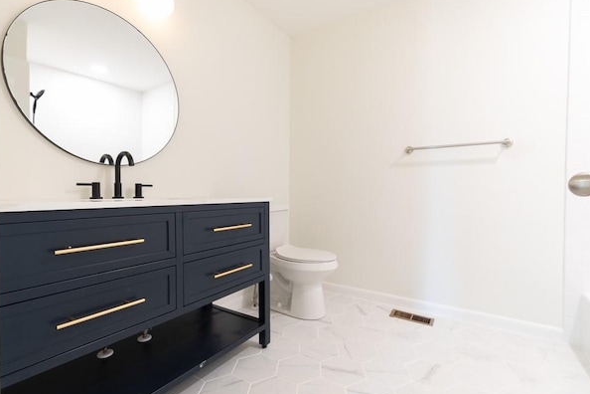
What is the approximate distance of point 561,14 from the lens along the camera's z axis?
61.6 inches

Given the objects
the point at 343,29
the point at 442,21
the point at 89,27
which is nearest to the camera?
the point at 89,27

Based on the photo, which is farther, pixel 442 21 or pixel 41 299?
pixel 442 21

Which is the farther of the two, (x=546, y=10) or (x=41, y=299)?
(x=546, y=10)

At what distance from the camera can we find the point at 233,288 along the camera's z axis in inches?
52.8

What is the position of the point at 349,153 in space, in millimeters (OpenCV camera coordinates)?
(443, -353, 2287)

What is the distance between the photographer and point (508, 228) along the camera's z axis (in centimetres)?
172

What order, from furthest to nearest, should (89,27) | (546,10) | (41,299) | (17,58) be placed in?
(546,10) → (89,27) → (17,58) → (41,299)

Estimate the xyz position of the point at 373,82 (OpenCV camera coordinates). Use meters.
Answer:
(0.61, -0.88, 2.16)

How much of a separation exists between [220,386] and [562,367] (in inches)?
64.4

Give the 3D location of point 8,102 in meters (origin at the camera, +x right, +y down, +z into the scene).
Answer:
(-1.07, -0.35, 1.05)

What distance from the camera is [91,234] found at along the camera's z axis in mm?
865

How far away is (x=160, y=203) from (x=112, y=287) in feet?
1.02

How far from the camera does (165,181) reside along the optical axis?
155cm

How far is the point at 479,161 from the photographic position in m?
1.79

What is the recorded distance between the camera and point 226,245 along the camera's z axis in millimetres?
1310

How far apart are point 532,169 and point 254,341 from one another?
1905 mm

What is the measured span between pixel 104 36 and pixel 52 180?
0.71 meters

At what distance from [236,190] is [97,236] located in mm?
1164

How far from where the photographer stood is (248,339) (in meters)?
1.53

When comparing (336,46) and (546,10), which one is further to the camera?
(336,46)

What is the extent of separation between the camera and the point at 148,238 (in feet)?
3.31

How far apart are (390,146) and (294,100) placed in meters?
0.99
